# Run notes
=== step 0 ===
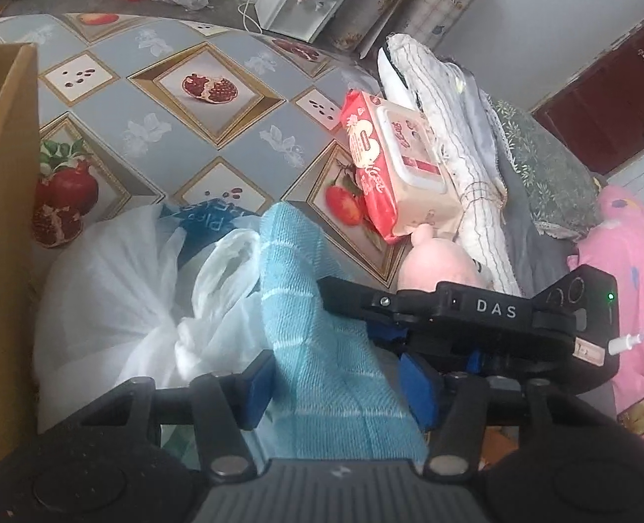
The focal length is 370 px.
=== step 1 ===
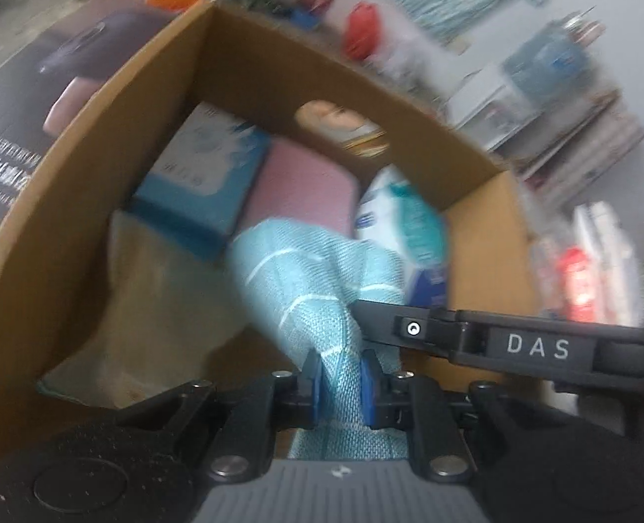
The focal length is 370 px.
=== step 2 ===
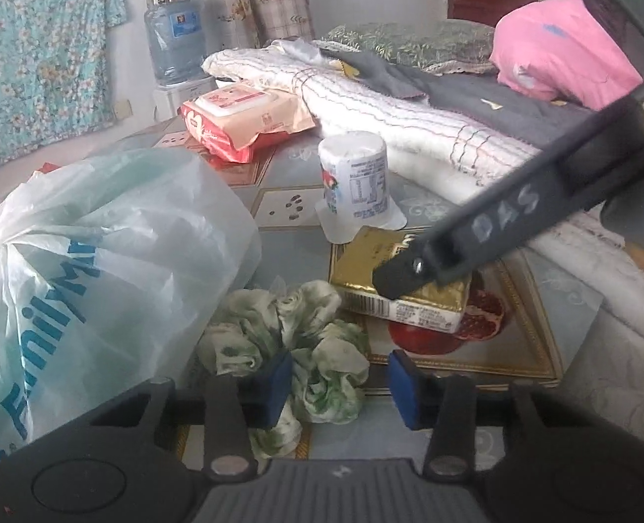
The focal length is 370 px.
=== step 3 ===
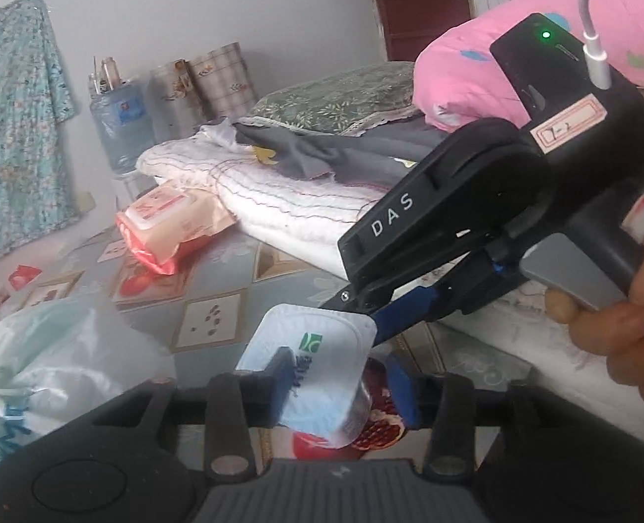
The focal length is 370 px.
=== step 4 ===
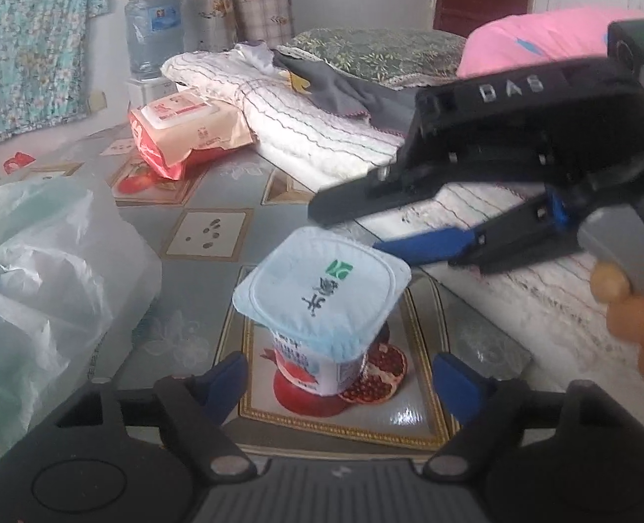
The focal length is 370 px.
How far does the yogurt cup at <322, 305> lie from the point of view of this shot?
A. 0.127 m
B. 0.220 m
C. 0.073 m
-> A
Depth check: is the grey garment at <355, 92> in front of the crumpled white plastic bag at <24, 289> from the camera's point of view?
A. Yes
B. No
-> B
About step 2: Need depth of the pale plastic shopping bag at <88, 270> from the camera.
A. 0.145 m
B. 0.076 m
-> A
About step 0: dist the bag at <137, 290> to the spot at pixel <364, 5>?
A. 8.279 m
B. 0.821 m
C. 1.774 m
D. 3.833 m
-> C
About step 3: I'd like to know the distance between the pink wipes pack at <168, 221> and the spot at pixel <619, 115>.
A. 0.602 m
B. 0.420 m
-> B
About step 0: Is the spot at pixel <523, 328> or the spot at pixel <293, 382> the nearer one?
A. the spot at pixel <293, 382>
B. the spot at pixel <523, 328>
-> A
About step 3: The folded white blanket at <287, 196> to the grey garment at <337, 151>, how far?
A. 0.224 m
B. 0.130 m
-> B
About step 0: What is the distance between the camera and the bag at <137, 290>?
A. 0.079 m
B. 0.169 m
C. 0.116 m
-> B
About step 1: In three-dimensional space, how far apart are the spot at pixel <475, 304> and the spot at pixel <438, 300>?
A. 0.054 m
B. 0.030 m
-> B
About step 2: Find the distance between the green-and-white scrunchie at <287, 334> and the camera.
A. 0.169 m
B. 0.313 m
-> A
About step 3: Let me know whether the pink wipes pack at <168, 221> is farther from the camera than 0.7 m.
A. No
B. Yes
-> A
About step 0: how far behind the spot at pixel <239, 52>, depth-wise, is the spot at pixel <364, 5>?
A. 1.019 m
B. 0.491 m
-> A
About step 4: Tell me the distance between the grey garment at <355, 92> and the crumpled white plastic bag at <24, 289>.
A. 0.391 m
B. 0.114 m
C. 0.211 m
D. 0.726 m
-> A
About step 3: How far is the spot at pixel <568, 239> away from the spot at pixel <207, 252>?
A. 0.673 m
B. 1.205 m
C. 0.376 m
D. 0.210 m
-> C
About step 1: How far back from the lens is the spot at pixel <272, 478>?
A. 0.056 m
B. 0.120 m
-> A
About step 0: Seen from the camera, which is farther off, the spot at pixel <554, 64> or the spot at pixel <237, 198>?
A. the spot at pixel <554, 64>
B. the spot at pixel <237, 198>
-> A
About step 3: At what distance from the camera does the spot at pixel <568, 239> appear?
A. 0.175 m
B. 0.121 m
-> B
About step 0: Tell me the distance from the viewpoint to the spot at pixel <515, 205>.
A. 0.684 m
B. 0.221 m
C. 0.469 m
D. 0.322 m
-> C
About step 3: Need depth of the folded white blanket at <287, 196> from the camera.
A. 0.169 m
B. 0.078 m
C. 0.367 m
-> C
